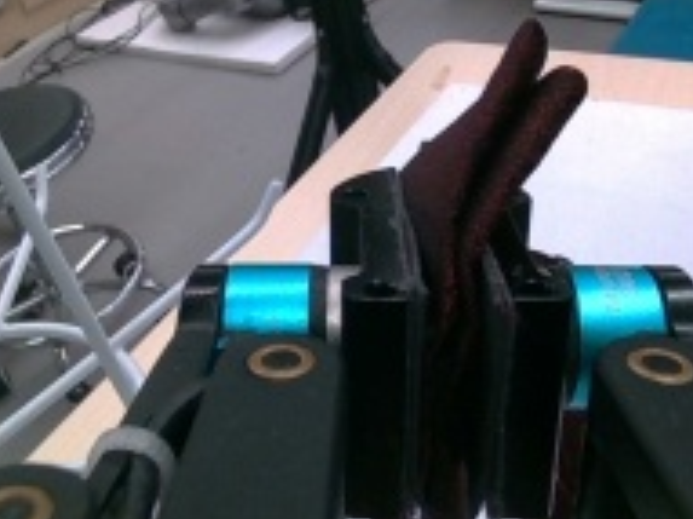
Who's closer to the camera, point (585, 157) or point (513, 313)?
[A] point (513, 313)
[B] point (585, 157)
[A]
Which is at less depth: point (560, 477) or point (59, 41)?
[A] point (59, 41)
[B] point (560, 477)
[B]
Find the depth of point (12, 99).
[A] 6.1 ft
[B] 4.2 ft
[B]
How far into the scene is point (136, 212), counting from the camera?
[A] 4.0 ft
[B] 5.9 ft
[B]
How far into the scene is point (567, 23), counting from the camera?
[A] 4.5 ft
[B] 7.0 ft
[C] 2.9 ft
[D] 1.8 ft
[B]
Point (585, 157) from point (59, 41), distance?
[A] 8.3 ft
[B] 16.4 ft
[A]
